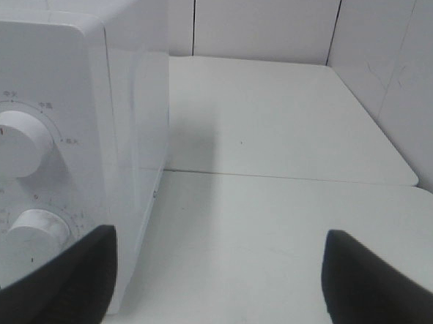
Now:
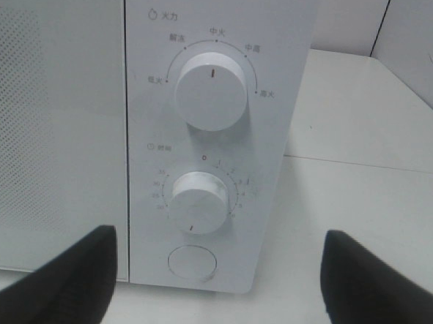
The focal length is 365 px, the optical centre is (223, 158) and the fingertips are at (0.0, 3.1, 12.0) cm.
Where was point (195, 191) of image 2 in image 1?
[23, 229]
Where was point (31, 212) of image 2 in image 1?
out of view
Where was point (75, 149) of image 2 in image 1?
out of view
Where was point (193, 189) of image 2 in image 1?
[20, 226]
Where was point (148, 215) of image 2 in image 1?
[3, 248]
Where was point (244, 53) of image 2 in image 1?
[39, 110]
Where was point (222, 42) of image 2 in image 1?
[17, 101]
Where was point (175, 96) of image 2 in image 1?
out of view
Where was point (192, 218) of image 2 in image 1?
[30, 251]
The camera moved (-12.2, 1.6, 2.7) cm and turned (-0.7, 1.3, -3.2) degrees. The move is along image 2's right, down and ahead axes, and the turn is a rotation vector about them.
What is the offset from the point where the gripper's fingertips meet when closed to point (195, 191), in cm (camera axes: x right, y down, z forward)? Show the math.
Same point in image 1: (23, 229)
Lens distortion: small
Without the rotation = (23, 229) rotated by (0.7, -1.3, 3.2) degrees = (9, 214)
Parallax in x = 9 - 195 = -186 px
Pixels from centre = 9 - 223 = -214 px
Depth = (focal length * move right - pixels from centre * move ahead) / parallax = (365 * (-12.2) - (-214) * 2.7) / (-186) = (-4453 - (-577.8)) / (-186) = -3875.2 / (-186) = 20.8 cm
Right of the camera = (x - centre x) * depth / focal length = (195 - 223) * 20.8 / 365 = -1.6 cm
Down from the camera = (y - centre y) * depth / focal length = (191 - 158) * 20.8 / 365 = 1.9 cm
From the fingertips = (right, down, depth) - fingertips = (-1.6, 1.9, 20.8) - (0.0, 3.1, 12.0) = (-1.6, -1.2, 8.8) cm
Would the fingertips close on that exact spot? no
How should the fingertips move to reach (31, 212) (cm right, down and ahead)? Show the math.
Same point in image 1: out of view, so can't triangulate
Depth ≈ 24.8 cm
Right of the camera ≈ -12.9 cm
Down from the camera ≈ 3.6 cm
From the fingertips = (right, down, depth) - fingertips = (-12.9, 3.6, 24.8) - (0.0, 3.1, 12.0) = (-12.9, 0.5, 12.8) cm
Would the fingertips close on that exact spot? no
